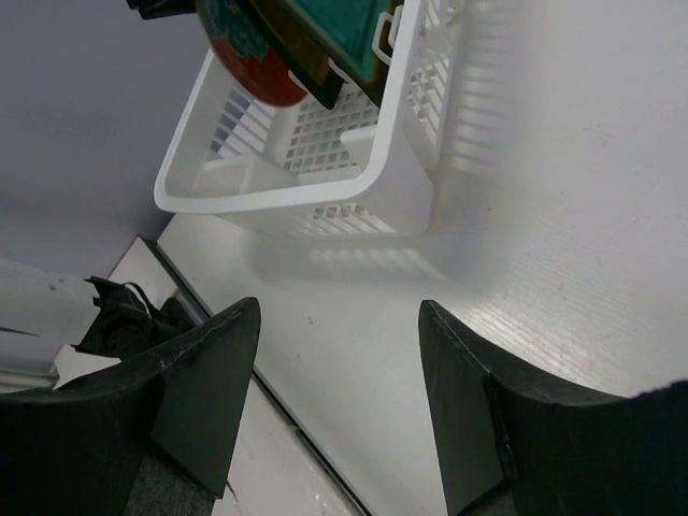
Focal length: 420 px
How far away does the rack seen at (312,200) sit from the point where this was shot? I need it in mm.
330

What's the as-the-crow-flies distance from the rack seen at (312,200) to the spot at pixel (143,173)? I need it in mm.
508

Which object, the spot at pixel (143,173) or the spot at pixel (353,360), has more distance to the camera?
spot at pixel (143,173)

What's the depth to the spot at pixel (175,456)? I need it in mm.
81

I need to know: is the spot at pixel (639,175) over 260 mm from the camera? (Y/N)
Y

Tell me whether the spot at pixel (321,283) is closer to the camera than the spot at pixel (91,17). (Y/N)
Y

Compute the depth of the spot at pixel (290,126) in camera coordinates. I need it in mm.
614

